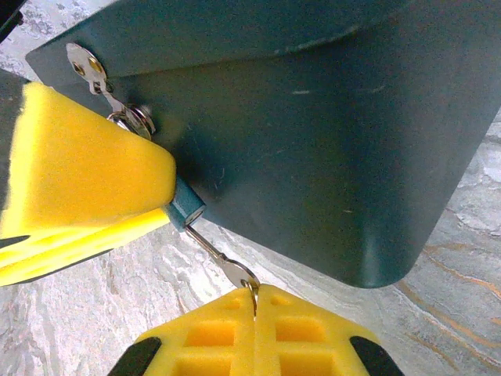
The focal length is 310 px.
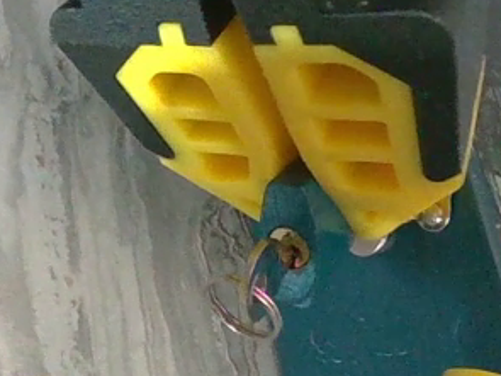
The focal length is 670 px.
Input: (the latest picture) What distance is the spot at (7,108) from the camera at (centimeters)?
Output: 16.1 centimeters
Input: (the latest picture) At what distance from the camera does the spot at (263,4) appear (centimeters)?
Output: 7.5 centimeters
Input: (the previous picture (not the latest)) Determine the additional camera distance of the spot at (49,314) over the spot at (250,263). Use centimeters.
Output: 13.3 centimeters
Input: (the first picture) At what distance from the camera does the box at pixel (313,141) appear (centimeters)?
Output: 5.4 centimeters
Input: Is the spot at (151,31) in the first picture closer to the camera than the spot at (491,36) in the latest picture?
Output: Yes
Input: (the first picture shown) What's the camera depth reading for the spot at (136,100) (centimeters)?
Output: 8.6 centimeters
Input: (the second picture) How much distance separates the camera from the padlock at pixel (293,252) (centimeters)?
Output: 12.9 centimeters
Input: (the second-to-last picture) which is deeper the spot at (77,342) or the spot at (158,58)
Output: The spot at (77,342)
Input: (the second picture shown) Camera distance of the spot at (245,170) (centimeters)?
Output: 12.0 centimeters
